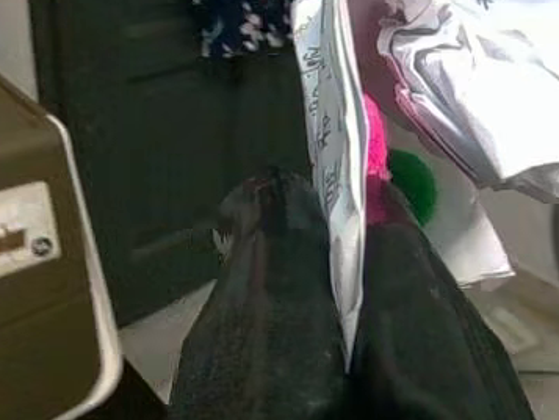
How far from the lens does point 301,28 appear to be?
11.7cm

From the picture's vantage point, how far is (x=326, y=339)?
0.063 metres

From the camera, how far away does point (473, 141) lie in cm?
9.8

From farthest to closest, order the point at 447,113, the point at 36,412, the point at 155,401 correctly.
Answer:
the point at 155,401
the point at 36,412
the point at 447,113

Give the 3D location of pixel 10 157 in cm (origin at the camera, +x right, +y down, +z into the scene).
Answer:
(-16.0, -3.1, 37.5)

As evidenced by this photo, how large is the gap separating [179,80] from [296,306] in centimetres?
103.8

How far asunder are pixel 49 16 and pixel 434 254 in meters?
0.894

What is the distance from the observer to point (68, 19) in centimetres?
87.7

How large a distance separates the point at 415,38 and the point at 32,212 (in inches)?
13.05

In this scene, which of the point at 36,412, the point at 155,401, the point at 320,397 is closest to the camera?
the point at 320,397

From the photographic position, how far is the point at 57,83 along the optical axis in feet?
2.966

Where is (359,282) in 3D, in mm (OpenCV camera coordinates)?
(8, 8, 69)

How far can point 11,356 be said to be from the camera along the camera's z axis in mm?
398

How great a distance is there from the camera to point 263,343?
6.1 cm

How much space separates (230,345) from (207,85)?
1.086 m

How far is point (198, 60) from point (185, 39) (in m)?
0.048

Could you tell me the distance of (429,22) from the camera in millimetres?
108

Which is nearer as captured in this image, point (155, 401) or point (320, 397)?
point (320, 397)

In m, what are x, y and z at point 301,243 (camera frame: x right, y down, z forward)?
(0.002, 0.004, 0.072)

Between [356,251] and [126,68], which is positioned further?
[126,68]

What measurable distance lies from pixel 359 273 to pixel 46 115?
0.386m

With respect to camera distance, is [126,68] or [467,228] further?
[126,68]

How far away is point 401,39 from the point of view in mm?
109
